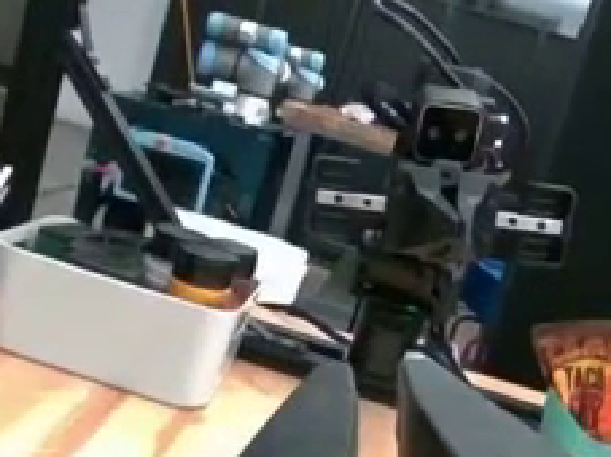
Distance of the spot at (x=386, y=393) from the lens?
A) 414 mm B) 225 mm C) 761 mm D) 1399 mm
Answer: C
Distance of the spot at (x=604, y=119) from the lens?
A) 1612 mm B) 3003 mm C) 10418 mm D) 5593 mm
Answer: A
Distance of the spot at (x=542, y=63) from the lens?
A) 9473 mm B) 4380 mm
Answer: B
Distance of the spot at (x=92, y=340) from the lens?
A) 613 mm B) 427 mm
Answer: A
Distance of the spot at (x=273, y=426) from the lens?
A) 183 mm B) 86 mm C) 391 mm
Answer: B
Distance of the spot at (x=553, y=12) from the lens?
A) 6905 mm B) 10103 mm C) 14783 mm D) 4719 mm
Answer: D
